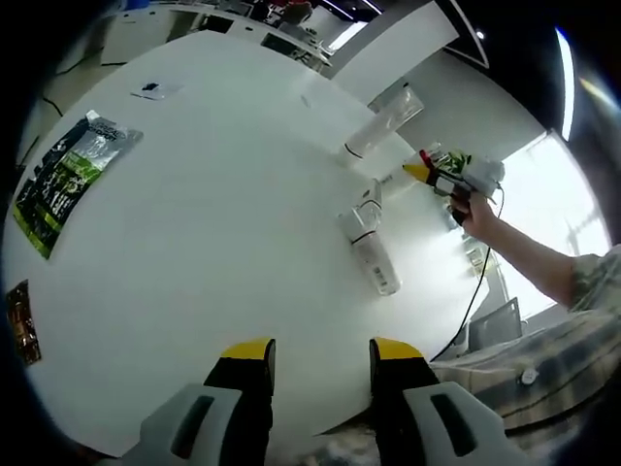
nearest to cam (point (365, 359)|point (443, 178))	point (365, 359)
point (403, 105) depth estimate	24.0 centimetres
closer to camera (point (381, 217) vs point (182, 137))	point (182, 137)
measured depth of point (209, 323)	12.2 centimetres
